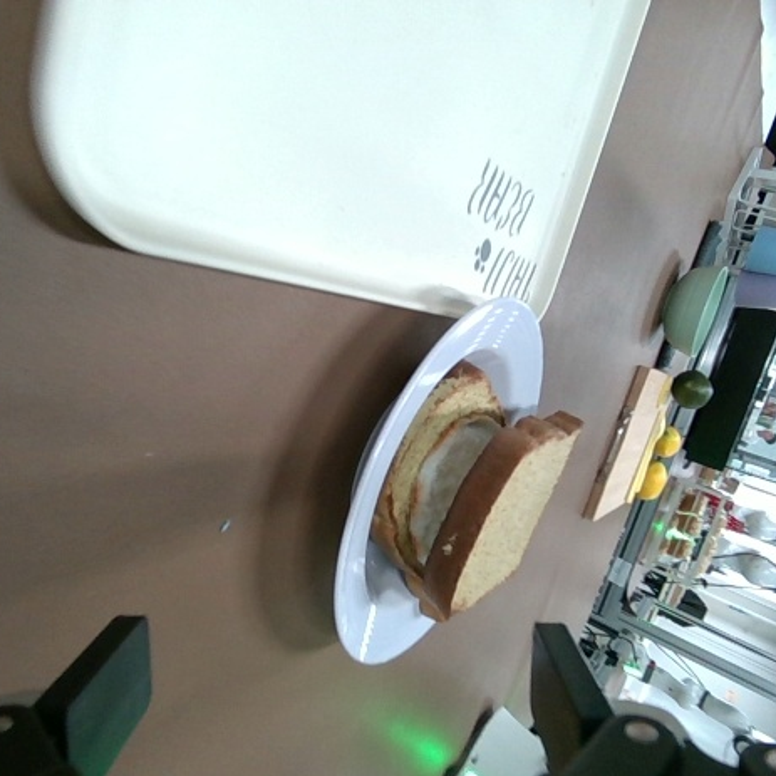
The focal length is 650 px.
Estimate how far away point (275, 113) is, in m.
0.21
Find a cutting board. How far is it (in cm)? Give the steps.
Pixel: (642, 418)
Endpoints: (606, 515), (660, 372)
Span in the image = √((660 - 606)² + (515 - 372)²) = 153 px
Actual span ≈ 23.6 cm
Distance from the camera = focal length × actual span / span in the image = 650 × 23.6 / 153 = 100.3 cm
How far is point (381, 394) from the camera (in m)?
0.33
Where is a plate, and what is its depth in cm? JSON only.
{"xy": [498, 336], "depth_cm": 35.6}
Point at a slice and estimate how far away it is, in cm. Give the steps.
Pixel: (501, 498)
Endpoints: (446, 617), (538, 420)
Span in the image = √((538 - 446)² + (617 - 420)²) = 217 px
Actual span ≈ 11.1 cm
Distance from the camera = focal length × actual span / span in the image = 650 × 11.1 / 217 = 33.2 cm
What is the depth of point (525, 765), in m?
0.81
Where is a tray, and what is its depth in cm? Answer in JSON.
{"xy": [394, 151], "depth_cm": 26.9}
